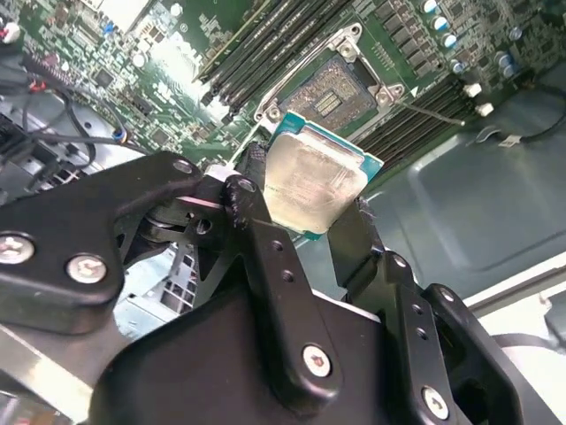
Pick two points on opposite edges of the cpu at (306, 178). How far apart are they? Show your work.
Real size ≈ 4.1 cm
Endpoints: (266, 155), (349, 203)
Apparent size = √((349 - 266)² + (203 - 155)²) = 96 px
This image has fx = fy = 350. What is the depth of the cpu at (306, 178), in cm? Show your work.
Distance from the camera = focal length · real size / apparent size = 350 · 4.1 / 96 = 14.9 cm
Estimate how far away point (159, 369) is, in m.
0.055
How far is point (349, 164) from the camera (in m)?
0.139
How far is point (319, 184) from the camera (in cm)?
14.5
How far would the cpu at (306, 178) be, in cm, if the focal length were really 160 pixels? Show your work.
Distance from the camera = focal length · real size / apparent size = 160 · 4.1 / 96 = 6.8 cm
